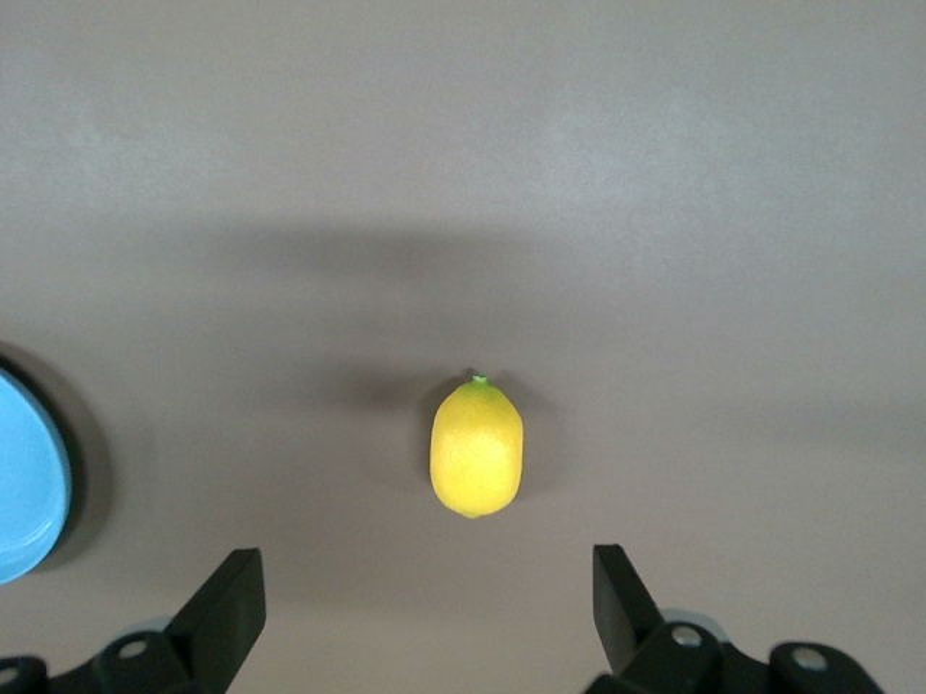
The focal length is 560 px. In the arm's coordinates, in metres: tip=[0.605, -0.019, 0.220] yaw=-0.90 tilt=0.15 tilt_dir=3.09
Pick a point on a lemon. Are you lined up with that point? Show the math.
Lemon: pixel (478, 434)
Going straight down, the gripper lands at: (479, 363)
Offset right in the image ≈ 0.002 m
Offset up in the image ≈ -0.030 m
Image right, in the arm's axes = (cos(yaw), sin(yaw)) = (cos(-0.90), sin(-0.90)) = (0.622, -0.783)
Image up, in the arm's axes = (-sin(yaw), cos(yaw)) = (0.783, 0.622)
Move = offset right * image right + offset up * image up = 0.002 * (0.622, -0.783) + (-0.030) * (0.783, 0.622) = (-0.022, -0.020) m
Goal = tip + move = (0.605, -0.019) + (-0.022, -0.020) = (0.583, -0.039) m
Distance to move = sqrt((-0.022)^2 + (-0.020)^2) = 0.030 m
Lined up (within 0.02 m)? 0.030 >= 0.02, so no
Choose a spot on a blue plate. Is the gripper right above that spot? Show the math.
Blue plate: pixel (34, 454)
Going straight down, the gripper lands at: (479, 363)
Offset right in the image ≈ -0.333 m
Offset up in the image ≈ -0.073 m
Image right, in the arm's axes = (cos(yaw), sin(yaw)) = (cos(-0.90), sin(-0.90)) = (0.622, -0.783)
Image up, in the arm's axes = (-sin(yaw), cos(yaw)) = (0.783, 0.622)
Move = offset right * image right + offset up * image up = -0.333 * (0.622, -0.783) + (-0.073) * (0.783, 0.622) = (-0.264, 0.215) m
Goal = tip + move = (0.605, -0.019) + (-0.264, 0.215) = (0.341, 0.196) m
Distance to move = sqrt((-0.264)^2 + 0.215^2) = 0.340 m
Lined up (within 0.02 m)? 0.340 >= 0.02, so no
